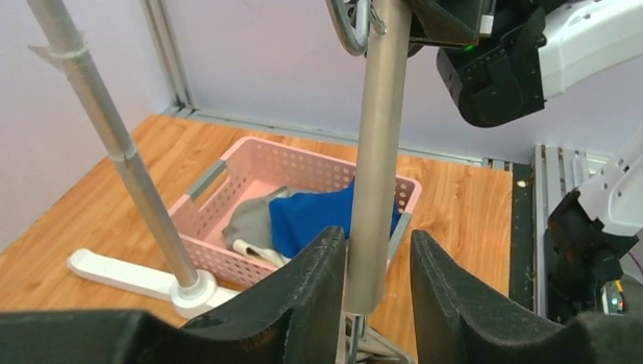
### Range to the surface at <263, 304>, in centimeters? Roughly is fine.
About 8 cm.

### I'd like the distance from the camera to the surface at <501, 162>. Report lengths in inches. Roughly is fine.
Close to 32 in.

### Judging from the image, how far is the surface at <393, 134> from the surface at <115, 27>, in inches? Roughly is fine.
I'd say 32 in.

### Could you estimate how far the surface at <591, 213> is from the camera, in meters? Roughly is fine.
Around 0.46 m.

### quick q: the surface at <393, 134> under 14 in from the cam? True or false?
true

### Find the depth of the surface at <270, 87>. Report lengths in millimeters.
I'd estimate 917 mm.

